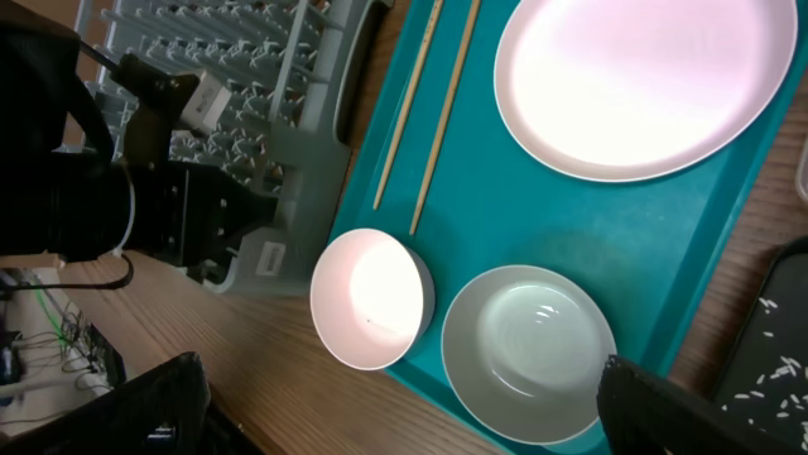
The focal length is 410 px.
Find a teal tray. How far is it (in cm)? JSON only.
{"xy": [633, 238], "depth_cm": 29.6}
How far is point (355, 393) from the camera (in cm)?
40.5
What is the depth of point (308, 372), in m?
0.438
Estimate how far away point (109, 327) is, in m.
0.664
